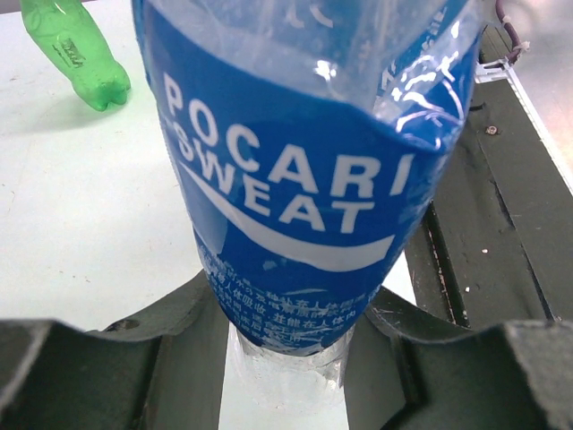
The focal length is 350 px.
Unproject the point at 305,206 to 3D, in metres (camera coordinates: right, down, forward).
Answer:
(0.003, -0.002, 0.057)

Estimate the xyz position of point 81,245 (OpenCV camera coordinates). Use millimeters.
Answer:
(-201, 26, 335)

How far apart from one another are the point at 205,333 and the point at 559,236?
0.311 m

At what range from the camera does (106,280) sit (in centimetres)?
31.5

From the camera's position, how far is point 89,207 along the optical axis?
35.6 centimetres

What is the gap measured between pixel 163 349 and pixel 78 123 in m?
0.449

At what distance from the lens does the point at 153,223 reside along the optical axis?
339mm

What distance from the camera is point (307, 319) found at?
0.080 m

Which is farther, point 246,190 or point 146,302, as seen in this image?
point 146,302

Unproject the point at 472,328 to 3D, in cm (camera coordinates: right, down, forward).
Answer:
(13.7, 8.3, 26.1)

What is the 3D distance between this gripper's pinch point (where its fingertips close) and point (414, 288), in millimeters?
174

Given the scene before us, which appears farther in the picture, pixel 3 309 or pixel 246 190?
pixel 3 309

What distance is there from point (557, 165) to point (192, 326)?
1.205ft

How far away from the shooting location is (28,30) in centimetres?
34.0

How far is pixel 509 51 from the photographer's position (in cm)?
39.4

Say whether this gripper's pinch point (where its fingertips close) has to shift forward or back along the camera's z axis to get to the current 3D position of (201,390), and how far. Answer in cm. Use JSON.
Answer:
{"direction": "back", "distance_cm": 5.9}

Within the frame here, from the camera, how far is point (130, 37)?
49.5cm

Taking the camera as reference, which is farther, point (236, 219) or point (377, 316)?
point (377, 316)

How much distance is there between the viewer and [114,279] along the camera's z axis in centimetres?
31.4

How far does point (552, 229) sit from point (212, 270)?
31.4 centimetres

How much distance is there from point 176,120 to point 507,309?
0.289 m

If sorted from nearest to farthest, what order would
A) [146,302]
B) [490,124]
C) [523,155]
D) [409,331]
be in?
[409,331], [146,302], [523,155], [490,124]

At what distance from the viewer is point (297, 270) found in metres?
0.068

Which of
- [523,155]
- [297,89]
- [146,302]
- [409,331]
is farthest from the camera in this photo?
[523,155]

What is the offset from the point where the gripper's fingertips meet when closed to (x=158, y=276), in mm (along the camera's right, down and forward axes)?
(-115, 35, 162)

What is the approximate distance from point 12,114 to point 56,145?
0.328 ft

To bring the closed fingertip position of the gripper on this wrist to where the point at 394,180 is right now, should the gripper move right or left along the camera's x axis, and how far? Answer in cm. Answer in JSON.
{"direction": "right", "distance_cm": 1.8}
